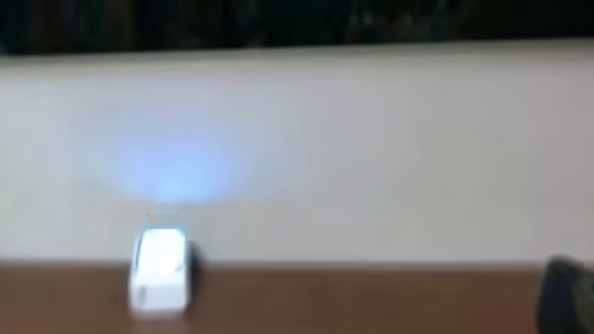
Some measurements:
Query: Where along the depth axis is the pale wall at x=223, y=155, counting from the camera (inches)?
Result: 36.4
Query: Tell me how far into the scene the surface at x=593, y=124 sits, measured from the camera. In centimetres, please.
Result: 89.1
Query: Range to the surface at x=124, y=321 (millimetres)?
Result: 855
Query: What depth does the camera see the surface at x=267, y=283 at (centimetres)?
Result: 93.7
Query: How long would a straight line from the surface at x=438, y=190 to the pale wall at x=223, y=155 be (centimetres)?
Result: 36.3
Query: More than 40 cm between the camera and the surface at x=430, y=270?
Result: Yes
